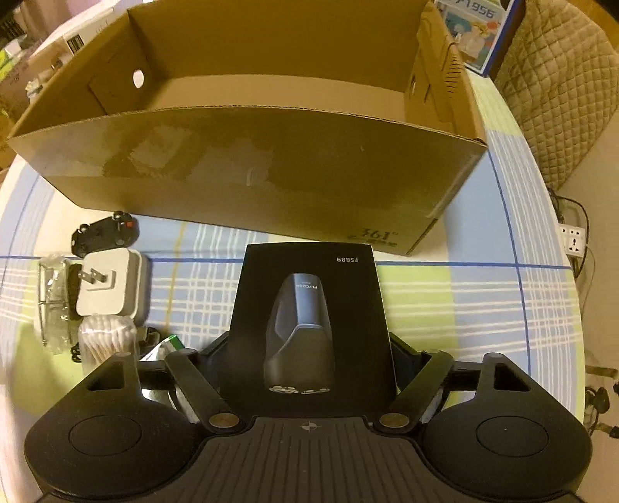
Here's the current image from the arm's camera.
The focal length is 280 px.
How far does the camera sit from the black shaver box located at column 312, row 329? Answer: Relative to the camera, the black shaver box located at column 312, row 329 sits at a depth of 11.4 cm.
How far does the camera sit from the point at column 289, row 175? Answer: Relative to the camera, the point at column 289, row 175 sits at a depth of 13.5 cm.
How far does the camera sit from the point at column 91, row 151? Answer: Relative to the camera, the point at column 91, row 151 sits at a depth of 12.1 cm.
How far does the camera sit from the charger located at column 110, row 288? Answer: Relative to the camera, the charger located at column 110, row 288 sits at a depth of 17.6 cm.
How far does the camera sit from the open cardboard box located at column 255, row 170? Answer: Relative to the camera, the open cardboard box located at column 255, row 170 sits at a depth of 13.6 cm.
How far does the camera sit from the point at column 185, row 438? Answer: Relative to the camera, the point at column 185, row 438 sits at a depth of 4.8 cm.
